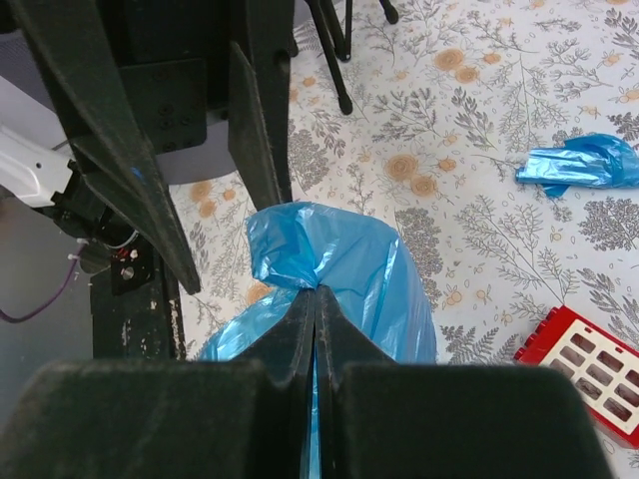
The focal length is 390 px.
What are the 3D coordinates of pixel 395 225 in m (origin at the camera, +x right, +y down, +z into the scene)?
(0.090, -0.022, 0.463)

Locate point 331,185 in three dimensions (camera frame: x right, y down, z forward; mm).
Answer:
(16, -77, 518)

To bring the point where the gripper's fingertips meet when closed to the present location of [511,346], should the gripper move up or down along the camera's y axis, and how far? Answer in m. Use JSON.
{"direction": "down", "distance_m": 0.078}

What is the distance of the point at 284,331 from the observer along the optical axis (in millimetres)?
98

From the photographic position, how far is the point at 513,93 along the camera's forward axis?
18.99 inches

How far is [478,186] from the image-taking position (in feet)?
1.469

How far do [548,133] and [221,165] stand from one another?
42.7 centimetres

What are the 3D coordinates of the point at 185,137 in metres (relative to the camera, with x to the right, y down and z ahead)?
(-0.065, -0.051, 0.188)

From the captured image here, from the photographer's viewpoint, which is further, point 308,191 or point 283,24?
point 308,191

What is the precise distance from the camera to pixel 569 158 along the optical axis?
15.68 inches

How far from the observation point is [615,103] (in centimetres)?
43.3

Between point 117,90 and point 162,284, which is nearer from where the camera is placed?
point 117,90

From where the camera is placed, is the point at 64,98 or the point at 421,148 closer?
the point at 64,98

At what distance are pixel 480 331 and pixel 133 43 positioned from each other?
368mm

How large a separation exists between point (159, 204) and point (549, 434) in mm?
138

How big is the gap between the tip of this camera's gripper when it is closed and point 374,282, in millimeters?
25

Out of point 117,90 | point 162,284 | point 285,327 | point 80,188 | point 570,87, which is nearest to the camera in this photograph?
point 285,327

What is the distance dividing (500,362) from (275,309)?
11.90 inches

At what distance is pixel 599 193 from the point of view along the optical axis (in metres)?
0.399

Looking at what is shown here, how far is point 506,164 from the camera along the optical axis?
447 millimetres

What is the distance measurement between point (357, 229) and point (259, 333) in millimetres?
56

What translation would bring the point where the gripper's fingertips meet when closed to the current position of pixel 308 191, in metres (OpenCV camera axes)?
(-0.014, -0.090, 0.377)

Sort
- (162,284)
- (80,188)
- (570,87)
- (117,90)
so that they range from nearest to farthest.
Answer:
(117,90) < (570,87) < (80,188) < (162,284)

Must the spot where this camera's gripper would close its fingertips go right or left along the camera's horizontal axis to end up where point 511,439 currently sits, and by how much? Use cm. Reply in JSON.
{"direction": "right", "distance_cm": 1.6}

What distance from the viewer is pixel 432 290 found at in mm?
416

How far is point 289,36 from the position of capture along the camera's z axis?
0.149 m

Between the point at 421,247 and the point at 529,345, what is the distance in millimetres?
149
